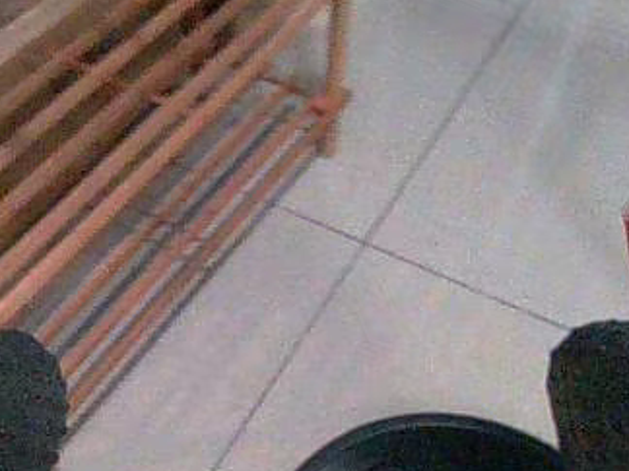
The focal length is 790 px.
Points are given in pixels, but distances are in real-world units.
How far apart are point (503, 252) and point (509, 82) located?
291mm

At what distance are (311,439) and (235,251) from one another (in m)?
0.247

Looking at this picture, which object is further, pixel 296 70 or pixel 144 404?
pixel 296 70

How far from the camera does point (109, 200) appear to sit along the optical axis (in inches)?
24.11

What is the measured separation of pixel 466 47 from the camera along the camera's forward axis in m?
1.156

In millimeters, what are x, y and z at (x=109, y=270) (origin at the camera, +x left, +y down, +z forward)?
(211, 36, 794)

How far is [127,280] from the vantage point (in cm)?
86.8

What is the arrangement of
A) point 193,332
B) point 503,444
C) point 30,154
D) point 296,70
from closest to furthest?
point 503,444, point 30,154, point 193,332, point 296,70

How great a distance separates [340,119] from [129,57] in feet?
1.253

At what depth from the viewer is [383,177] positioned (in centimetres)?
99.8

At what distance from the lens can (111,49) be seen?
0.780 meters

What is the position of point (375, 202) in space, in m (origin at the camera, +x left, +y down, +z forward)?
(-0.071, -0.037, 0.973)

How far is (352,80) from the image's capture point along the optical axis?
1.105 m

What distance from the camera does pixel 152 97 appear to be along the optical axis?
712 mm

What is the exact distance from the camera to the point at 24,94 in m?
0.691

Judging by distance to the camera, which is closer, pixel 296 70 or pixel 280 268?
pixel 280 268

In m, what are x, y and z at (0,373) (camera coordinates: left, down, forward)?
(0.035, 0.015, 0.084)

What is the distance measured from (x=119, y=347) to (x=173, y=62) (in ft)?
0.897

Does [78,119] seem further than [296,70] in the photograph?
No

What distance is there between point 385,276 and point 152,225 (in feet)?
0.884

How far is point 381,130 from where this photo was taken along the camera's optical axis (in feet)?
3.436

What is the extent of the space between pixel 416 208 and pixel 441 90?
0.212 m

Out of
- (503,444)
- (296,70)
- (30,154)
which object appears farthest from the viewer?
(296,70)
